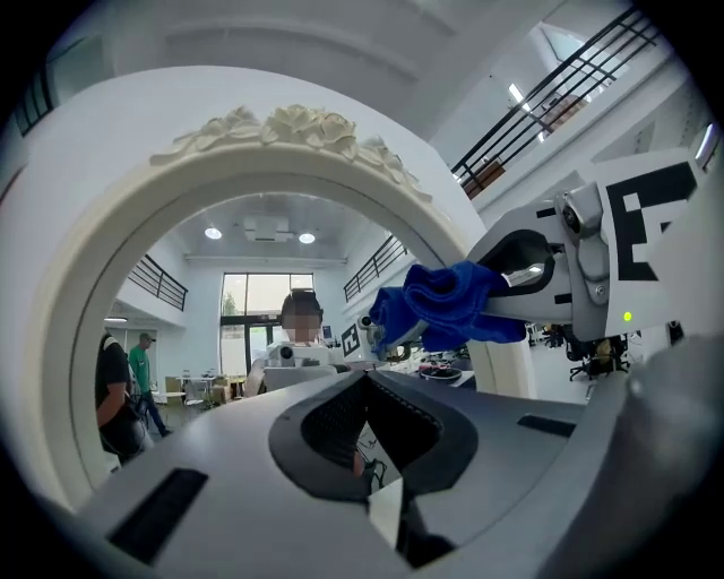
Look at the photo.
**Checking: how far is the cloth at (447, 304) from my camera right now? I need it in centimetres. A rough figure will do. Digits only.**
12

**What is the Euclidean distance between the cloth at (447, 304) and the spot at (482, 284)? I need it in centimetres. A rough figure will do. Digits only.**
4

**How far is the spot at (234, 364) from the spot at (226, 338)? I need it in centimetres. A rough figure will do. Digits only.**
94

